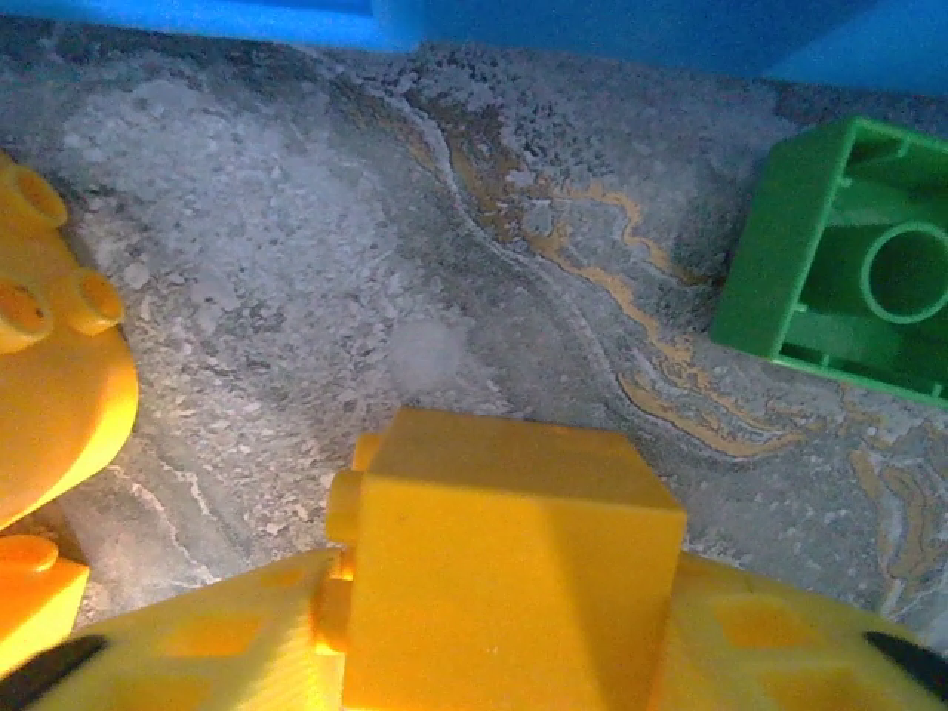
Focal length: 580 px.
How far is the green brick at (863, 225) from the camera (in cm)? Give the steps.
Real size ~ 3.1 cm
Opposite edges: (826, 374), (888, 126)
Apparent size = sqrt((888 - 826)**2 + (374 - 126)**2) = 256 px
Distance = focal length * real size / apparent size = 580 * 3.1 / 256 = 7.0 cm
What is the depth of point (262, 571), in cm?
8.1
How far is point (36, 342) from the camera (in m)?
0.074
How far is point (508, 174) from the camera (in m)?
0.091
